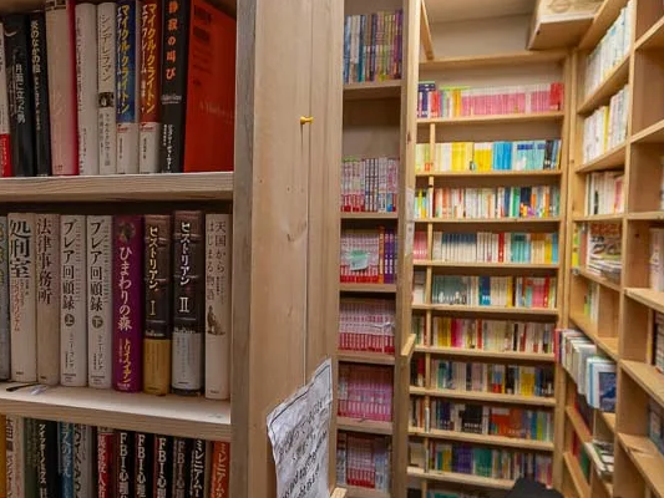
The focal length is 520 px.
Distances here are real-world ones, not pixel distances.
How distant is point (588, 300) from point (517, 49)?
1.57m

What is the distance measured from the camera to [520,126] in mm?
3245

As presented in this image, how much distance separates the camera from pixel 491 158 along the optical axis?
3.12 metres

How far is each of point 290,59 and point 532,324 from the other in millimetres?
2818

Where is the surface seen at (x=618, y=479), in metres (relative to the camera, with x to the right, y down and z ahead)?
(1.11, 0.90, 2.11)

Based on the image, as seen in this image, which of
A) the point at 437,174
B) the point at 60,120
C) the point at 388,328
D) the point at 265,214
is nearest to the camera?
the point at 265,214

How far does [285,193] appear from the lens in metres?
0.76

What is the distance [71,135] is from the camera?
0.80 metres

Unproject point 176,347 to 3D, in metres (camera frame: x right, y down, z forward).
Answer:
(-0.24, 0.15, 0.78)

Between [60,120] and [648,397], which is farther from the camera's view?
[648,397]

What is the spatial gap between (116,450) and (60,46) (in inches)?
25.9

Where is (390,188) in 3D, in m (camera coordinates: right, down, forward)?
(0.20, -0.21, 1.84)

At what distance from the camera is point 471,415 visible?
3208 mm

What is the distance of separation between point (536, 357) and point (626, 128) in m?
1.44

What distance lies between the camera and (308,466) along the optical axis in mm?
878

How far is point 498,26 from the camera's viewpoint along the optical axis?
3.28 metres

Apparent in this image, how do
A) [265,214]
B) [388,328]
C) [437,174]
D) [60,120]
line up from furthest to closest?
1. [437,174]
2. [388,328]
3. [60,120]
4. [265,214]

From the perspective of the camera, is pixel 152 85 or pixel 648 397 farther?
pixel 648 397

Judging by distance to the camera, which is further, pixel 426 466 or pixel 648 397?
pixel 426 466

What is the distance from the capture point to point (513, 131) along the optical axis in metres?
3.26

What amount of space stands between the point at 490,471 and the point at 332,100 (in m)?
2.89

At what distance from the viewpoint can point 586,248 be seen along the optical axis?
2.78 m

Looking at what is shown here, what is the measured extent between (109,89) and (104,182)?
0.16 meters
